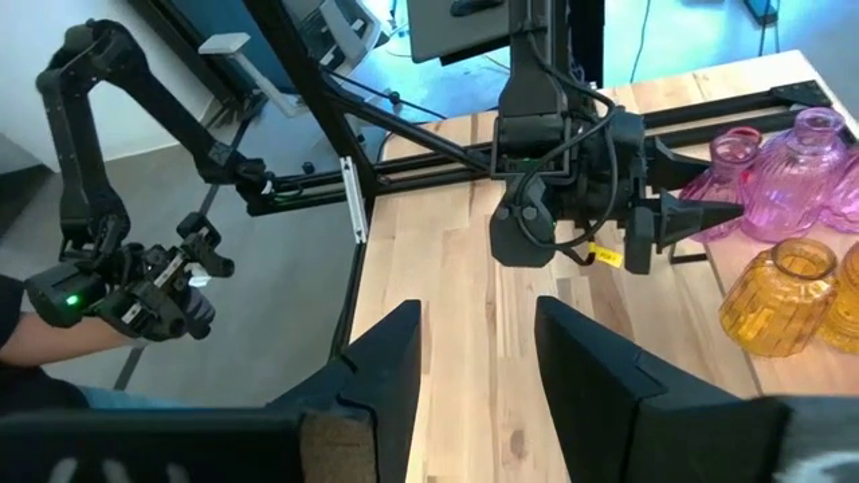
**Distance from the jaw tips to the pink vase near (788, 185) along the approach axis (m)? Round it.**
0.28

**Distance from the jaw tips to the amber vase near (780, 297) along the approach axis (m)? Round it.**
0.19

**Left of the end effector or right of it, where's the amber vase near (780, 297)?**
right

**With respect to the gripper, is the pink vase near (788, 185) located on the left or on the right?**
right

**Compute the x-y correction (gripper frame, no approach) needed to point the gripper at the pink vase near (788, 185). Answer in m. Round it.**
right: 0.30 and down: 0.03

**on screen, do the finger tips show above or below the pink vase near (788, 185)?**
below

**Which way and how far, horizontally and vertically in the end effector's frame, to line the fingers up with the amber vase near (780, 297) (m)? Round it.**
right: 0.24 and down: 0.09

